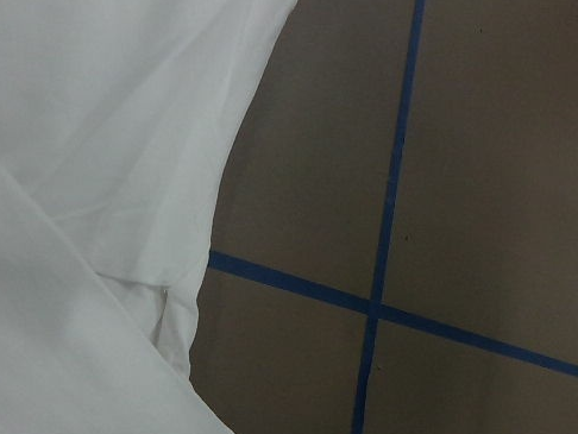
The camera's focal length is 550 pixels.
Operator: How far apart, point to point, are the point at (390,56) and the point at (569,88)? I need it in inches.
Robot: 10.2 inches.
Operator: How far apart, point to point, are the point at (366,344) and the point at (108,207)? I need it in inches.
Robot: 7.4 inches.
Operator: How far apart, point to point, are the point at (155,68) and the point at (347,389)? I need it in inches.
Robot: 8.8 inches.
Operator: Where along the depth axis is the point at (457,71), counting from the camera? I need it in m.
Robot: 0.464 metres.
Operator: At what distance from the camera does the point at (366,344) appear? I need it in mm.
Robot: 363 millimetres.
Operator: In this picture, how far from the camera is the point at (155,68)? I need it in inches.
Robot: 11.9 inches.
